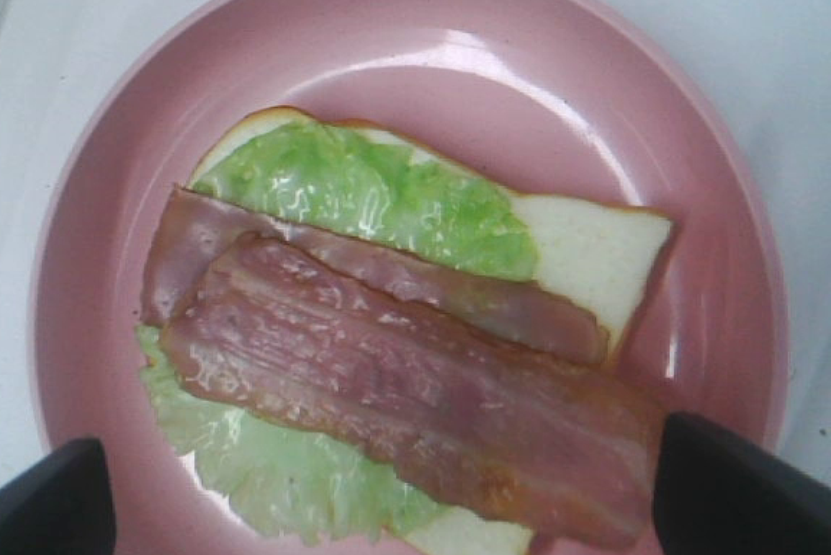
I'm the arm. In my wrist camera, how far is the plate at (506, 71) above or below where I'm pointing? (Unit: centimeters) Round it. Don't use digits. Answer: up: six centimetres
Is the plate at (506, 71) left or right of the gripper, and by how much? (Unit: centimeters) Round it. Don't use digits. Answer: right: four centimetres
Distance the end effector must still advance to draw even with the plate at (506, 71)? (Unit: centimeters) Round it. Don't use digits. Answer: twelve centimetres
